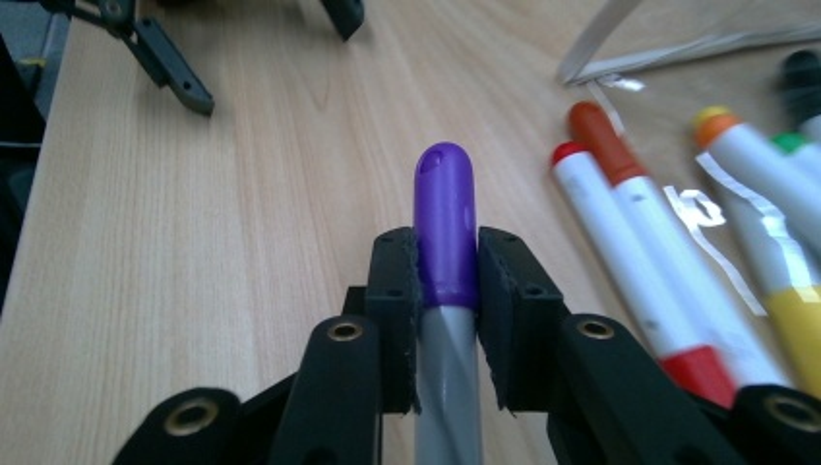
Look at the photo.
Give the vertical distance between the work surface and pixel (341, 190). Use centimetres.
0.0 cm.
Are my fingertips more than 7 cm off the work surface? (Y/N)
N.
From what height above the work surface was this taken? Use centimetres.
13.8 cm.
